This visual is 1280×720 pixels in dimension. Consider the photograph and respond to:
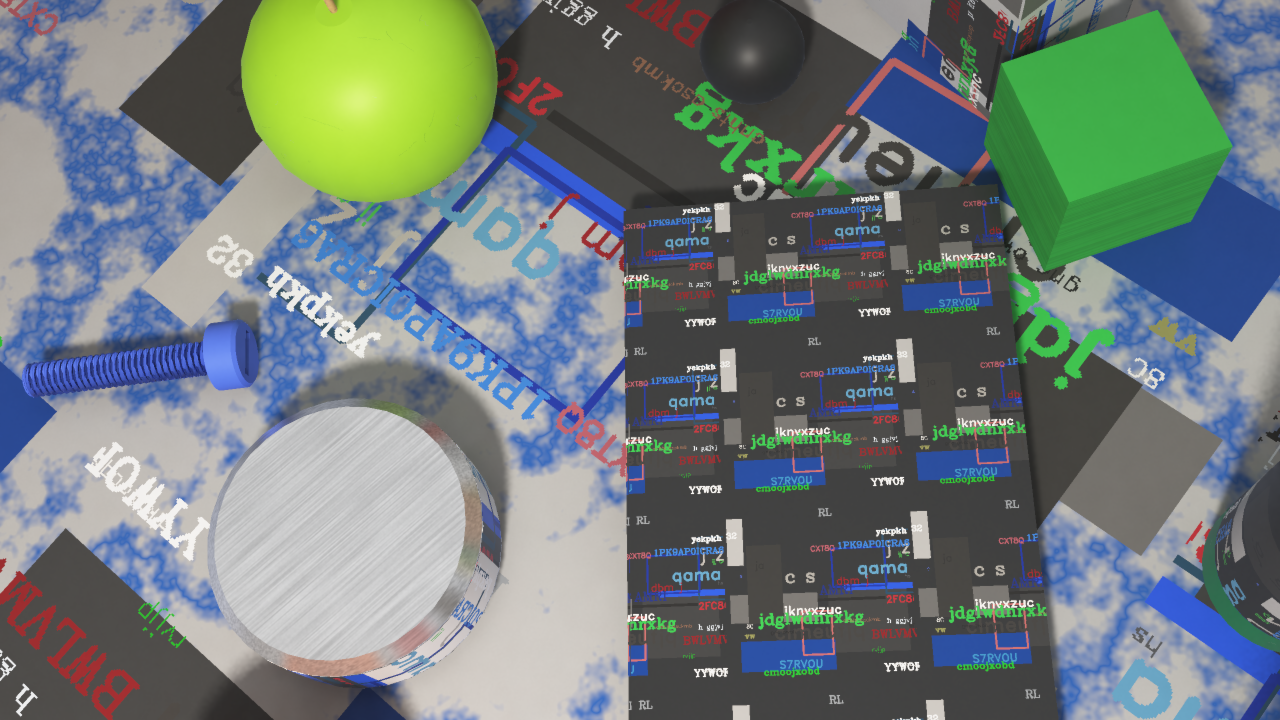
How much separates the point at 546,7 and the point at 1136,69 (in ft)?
0.69

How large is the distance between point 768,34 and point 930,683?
8.30 inches

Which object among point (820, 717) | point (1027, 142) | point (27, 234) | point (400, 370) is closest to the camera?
point (820, 717)

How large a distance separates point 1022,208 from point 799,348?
8.8 centimetres

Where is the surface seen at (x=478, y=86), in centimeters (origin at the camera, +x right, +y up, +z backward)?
(-5.2, 8.8, -45.0)

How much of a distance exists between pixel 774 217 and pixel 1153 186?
0.380 feet

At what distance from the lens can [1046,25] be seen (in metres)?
0.43

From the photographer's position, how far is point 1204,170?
0.42 metres

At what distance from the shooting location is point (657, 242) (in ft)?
1.50

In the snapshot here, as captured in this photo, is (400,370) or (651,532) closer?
(651,532)

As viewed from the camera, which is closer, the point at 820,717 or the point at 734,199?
the point at 820,717

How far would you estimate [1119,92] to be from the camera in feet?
1.37

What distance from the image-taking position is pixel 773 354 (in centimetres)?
44.0

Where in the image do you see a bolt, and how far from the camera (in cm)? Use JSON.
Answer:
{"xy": [208, 357], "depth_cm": 45.6}

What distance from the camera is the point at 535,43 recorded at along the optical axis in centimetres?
50.8

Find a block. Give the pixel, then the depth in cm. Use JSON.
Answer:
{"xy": [1103, 140], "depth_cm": 41.3}

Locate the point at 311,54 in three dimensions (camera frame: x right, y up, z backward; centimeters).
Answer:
(-10.0, 9.3, -42.8)

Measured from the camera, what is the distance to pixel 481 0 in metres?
0.52

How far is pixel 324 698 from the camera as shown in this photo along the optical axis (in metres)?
0.43
